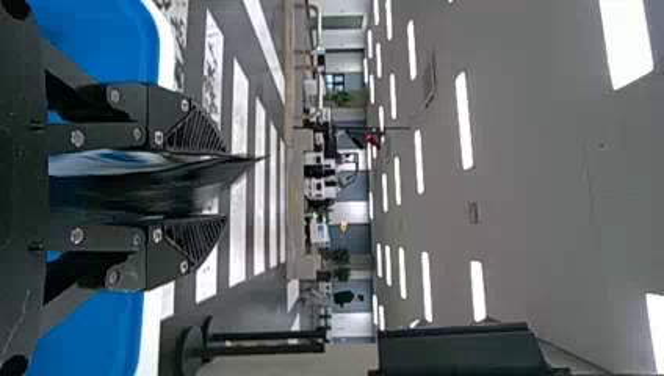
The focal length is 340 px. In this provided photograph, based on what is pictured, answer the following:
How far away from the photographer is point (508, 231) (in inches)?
130.52

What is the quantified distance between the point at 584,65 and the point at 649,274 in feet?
4.468

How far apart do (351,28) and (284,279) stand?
23.703ft

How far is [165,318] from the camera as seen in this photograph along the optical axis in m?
1.839

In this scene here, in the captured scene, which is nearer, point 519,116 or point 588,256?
point 588,256

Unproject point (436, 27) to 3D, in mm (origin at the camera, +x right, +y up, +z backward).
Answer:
(1619, 2489, -5284)

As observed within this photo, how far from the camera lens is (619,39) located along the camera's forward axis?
1986 mm

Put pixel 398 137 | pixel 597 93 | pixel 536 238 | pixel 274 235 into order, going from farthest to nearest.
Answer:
pixel 398 137 → pixel 274 235 → pixel 536 238 → pixel 597 93

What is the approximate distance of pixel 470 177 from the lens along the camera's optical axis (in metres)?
4.163

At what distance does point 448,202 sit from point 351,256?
21.096ft

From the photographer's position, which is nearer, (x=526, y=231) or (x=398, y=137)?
(x=526, y=231)

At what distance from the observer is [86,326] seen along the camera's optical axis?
25.6cm

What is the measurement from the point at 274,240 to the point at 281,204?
2.624 ft

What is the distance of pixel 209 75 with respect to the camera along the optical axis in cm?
270.7

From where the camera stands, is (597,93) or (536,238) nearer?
(597,93)

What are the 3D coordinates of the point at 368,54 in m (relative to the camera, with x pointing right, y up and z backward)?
(1.006, 3.696, -9.461)

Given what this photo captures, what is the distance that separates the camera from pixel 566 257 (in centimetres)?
248.9

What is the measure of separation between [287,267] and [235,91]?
138.82 inches

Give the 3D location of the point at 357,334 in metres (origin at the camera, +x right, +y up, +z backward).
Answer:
(0.756, -4.490, -10.210)

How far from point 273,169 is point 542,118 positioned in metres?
3.528

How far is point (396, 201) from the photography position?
869.3cm

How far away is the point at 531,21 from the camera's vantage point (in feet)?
9.231

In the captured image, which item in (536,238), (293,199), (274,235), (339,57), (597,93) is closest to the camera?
(597,93)
